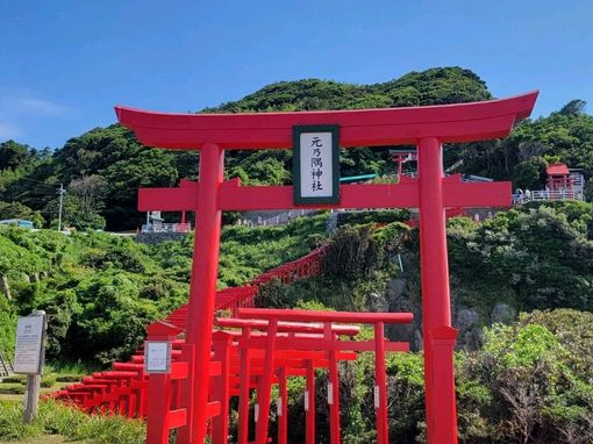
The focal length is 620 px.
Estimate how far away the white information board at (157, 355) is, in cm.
590.6
